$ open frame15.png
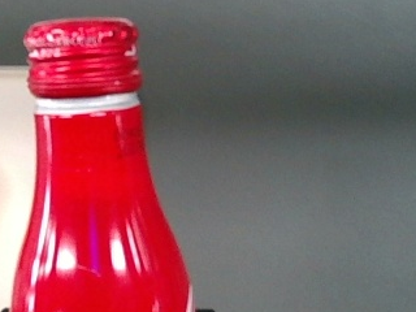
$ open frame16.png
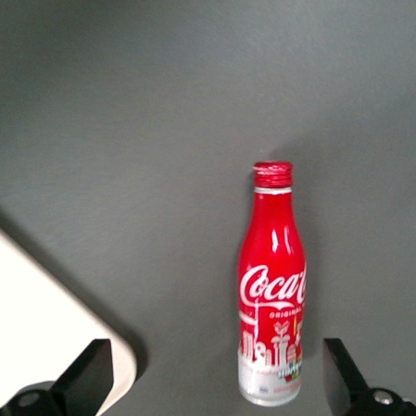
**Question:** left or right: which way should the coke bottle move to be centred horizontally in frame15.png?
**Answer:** right

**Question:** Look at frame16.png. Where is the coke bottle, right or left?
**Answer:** right

